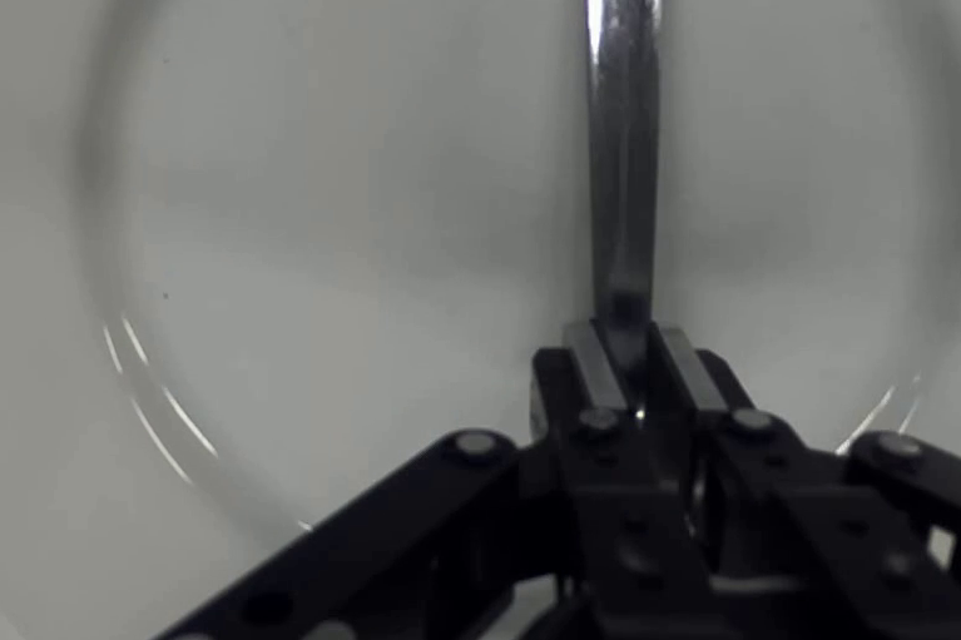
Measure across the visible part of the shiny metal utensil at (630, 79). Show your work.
Actual size ≈ 1.4 cm
Edges: (588, 79), (659, 80)
Size in pixels = sqrt((659 - 588)^2 + (80 - 79)^2) = 71 px
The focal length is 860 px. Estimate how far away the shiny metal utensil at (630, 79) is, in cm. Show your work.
Depth = focal length * actual size / size in pixels = 860 * 1.4 / 71 = 17.0 cm
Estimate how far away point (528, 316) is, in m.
0.176
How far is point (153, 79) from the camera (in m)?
0.178
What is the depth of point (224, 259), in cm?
17.9
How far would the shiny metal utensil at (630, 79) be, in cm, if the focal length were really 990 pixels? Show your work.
Depth = focal length * actual size / size in pixels = 990 * 1.4 / 71 = 19.5 cm
